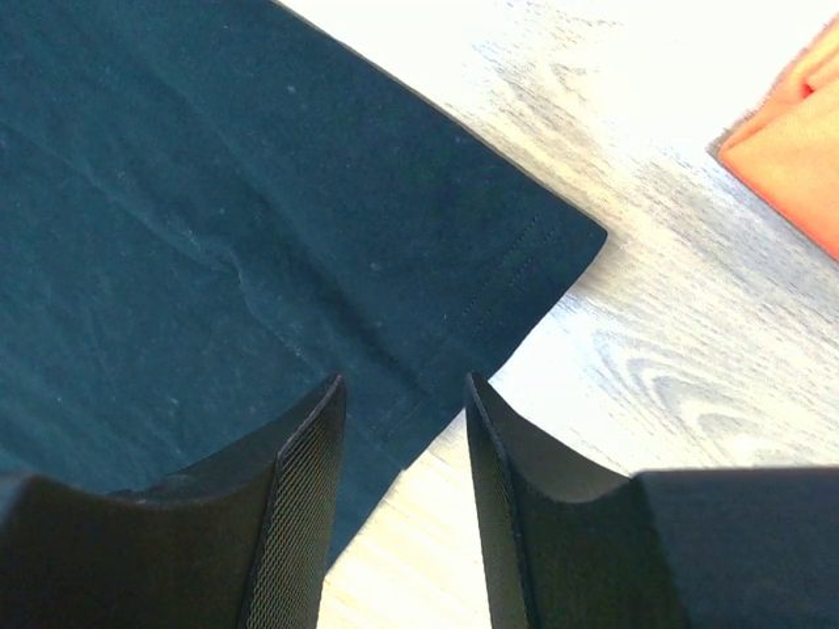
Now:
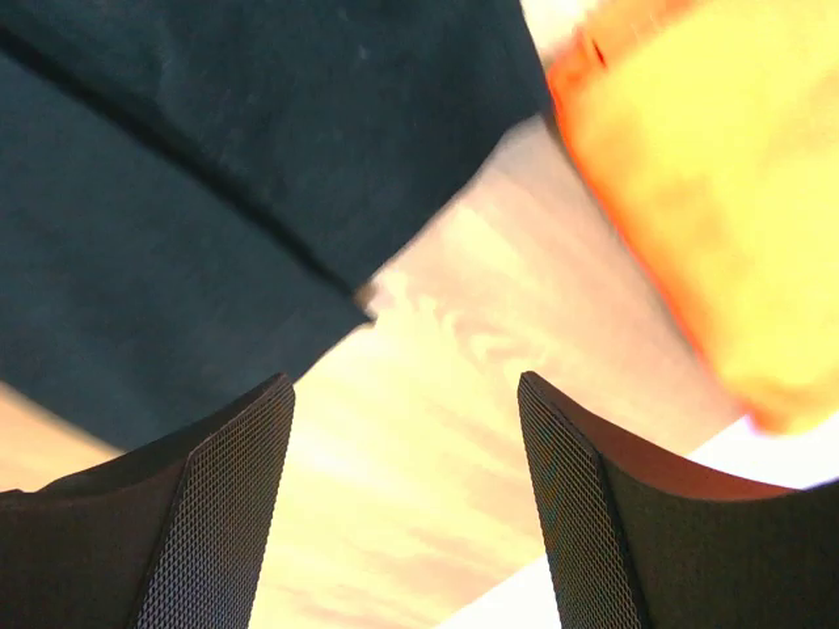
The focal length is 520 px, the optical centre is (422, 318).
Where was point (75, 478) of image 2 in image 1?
on the gripper
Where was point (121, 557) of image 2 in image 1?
on the gripper
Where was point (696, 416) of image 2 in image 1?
out of view
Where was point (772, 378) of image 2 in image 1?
out of view
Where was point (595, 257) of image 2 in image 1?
out of view
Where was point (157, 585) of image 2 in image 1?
on the gripper
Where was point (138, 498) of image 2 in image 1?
on the gripper
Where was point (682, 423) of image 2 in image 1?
out of view
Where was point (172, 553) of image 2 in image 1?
on the gripper
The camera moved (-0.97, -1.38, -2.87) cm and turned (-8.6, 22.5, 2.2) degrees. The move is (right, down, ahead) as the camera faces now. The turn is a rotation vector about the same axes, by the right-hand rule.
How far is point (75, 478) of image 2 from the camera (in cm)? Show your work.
Same point in image 1: it moves with the camera, so can't triangulate
Depth ≈ 7.9 cm
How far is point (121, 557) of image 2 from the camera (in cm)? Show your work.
Same point in image 1: it moves with the camera, so can't triangulate
Depth ≈ 6.7 cm
